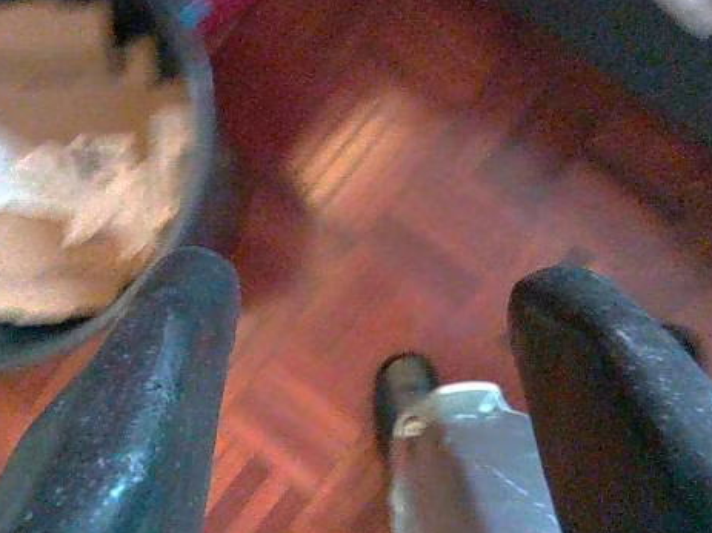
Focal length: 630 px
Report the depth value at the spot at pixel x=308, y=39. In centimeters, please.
65.2
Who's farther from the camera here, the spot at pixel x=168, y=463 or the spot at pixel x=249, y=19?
spot at pixel x=249, y=19
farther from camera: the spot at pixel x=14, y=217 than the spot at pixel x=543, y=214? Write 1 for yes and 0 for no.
0
